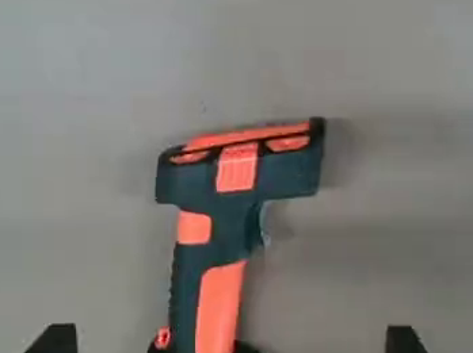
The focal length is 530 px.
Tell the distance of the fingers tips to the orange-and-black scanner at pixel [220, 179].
About 0.15 m.
